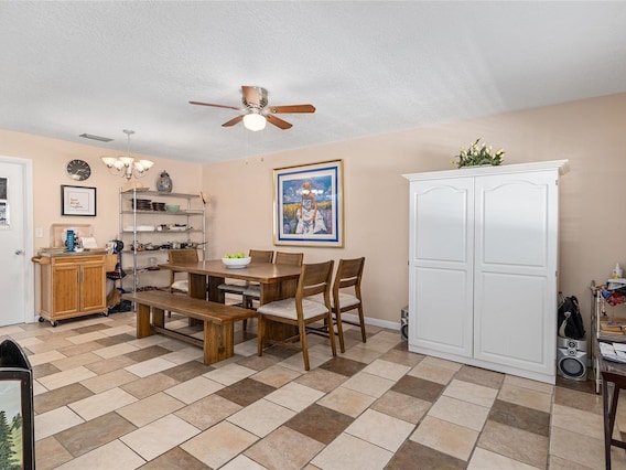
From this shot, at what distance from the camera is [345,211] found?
15.5 feet

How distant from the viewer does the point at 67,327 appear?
440 centimetres

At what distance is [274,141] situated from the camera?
4823mm

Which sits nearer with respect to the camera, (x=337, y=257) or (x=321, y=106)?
(x=321, y=106)

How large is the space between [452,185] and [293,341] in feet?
7.10

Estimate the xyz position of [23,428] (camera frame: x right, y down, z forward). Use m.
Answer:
(-1.21, 0.81, 1.49)

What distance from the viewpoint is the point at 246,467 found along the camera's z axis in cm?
183

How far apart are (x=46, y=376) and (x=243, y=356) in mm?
1584

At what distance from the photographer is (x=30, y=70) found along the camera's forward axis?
2.67 m

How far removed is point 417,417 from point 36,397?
269 cm

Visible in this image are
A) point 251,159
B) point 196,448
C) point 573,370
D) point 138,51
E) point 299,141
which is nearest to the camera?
point 196,448

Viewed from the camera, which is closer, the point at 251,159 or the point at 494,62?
the point at 494,62

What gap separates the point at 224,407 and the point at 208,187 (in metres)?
4.79

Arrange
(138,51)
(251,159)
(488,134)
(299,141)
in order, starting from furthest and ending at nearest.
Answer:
1. (251,159)
2. (299,141)
3. (488,134)
4. (138,51)

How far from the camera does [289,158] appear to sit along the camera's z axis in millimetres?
5271

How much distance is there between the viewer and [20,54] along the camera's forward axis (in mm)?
2436

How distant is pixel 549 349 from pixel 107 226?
5.69m

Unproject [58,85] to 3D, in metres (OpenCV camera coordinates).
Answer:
(-2.11, -1.24, 2.95)

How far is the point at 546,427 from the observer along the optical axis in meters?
2.19

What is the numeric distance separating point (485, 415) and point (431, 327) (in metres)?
1.09

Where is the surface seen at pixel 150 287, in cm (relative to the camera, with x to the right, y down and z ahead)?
(-262, 84, 571)

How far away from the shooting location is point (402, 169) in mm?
4224
